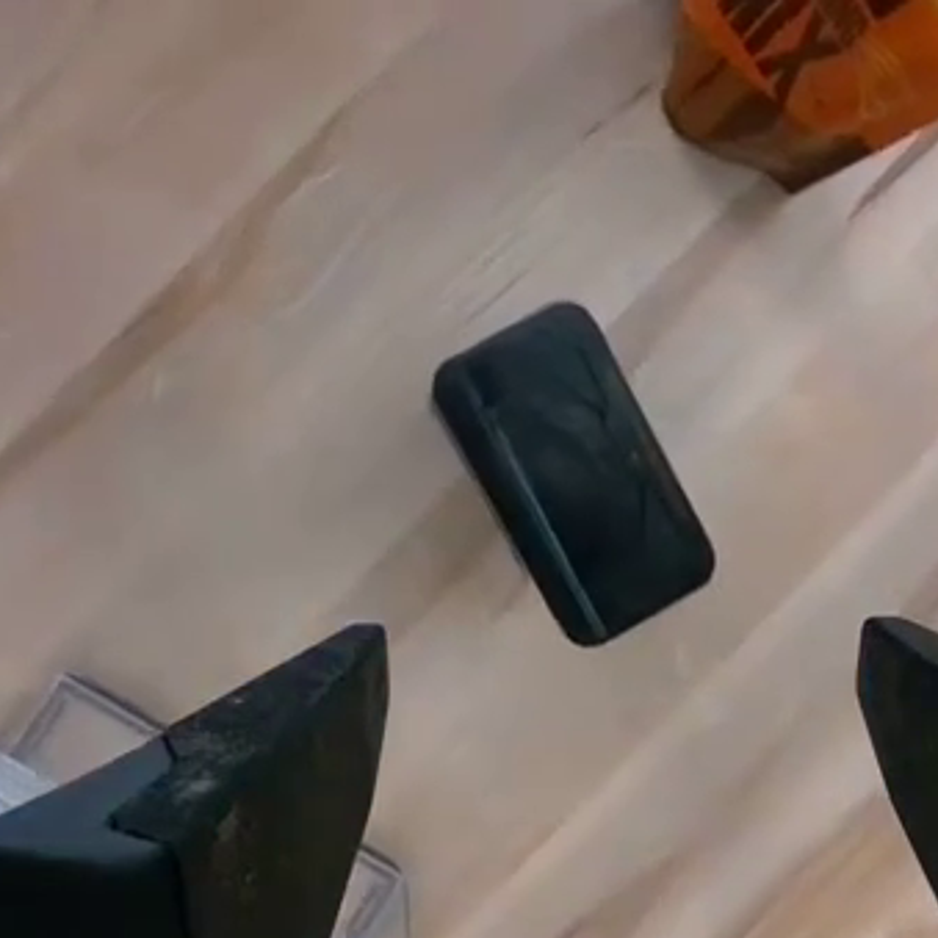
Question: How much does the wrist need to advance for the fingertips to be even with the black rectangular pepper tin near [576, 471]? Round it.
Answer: About 5 cm.

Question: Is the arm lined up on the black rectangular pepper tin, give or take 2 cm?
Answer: yes

